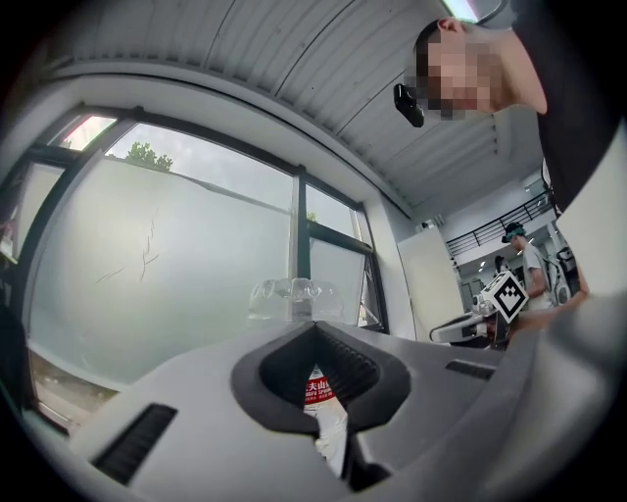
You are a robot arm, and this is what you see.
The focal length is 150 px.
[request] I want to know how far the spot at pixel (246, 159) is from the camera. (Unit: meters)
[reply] Roughly 1.079 m.
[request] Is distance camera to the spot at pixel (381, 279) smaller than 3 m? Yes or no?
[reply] yes
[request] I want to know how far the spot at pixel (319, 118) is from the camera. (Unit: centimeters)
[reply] Around 114.8 cm.
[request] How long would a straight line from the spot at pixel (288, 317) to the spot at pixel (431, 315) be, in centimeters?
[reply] Somewhere around 125.4 cm.
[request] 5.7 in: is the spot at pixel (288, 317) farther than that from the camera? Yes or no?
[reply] yes
